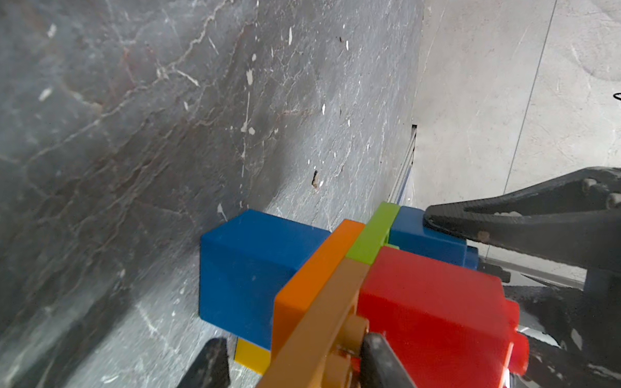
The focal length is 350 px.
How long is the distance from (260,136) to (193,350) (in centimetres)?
8.1

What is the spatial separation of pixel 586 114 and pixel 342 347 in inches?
26.12

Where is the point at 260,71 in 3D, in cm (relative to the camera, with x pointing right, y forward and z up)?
(-2.0, 13.4, 4.6)

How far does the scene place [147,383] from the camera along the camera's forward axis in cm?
11.1

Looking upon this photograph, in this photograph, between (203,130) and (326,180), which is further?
(326,180)

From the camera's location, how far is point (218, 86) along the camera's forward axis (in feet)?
0.368

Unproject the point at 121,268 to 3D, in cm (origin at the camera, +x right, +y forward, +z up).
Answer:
(-5.1, 9.1, -1.8)

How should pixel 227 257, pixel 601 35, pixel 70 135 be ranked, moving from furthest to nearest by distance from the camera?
1. pixel 601 35
2. pixel 227 257
3. pixel 70 135

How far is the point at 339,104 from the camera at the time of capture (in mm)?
229

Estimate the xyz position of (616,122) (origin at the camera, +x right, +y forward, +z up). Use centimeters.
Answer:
(47.4, 56.2, 10.6)

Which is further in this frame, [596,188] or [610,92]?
[610,92]

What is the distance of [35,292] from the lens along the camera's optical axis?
2.83 inches

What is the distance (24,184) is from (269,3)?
102 mm

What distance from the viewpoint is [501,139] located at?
64.0 centimetres

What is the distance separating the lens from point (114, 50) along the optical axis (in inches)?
2.97

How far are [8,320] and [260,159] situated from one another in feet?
0.315

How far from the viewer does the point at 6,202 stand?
0.063 metres

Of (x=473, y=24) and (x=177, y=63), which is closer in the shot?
(x=177, y=63)

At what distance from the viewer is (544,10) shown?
516mm

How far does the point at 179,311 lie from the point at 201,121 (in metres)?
0.060

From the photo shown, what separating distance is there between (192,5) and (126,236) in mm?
63

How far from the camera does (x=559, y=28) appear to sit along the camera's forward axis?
521mm

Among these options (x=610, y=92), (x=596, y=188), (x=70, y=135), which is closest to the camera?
(x=70, y=135)
